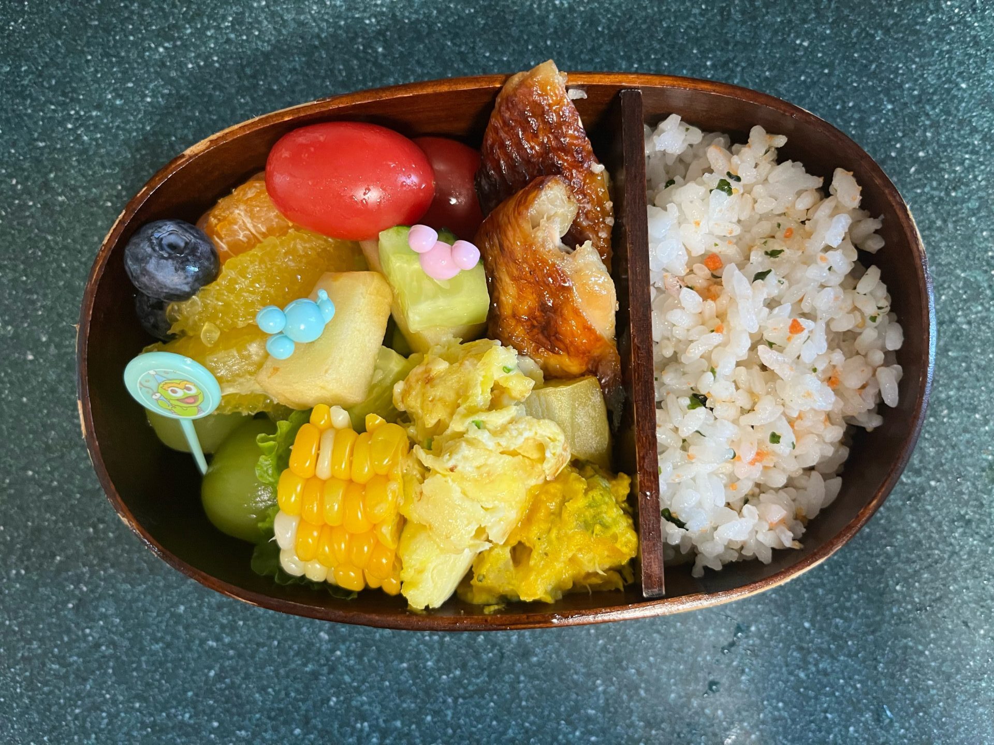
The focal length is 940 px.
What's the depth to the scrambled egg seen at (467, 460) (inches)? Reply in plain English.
Approximately 6.7 inches.

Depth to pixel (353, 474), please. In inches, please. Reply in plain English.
Depth: 7.0 inches.

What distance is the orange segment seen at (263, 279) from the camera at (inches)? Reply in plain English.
Roughly 7.5 inches.

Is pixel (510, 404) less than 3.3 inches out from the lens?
No

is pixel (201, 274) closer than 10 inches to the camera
Yes

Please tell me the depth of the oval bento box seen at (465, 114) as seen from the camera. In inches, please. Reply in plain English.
It's 7.8 inches away.

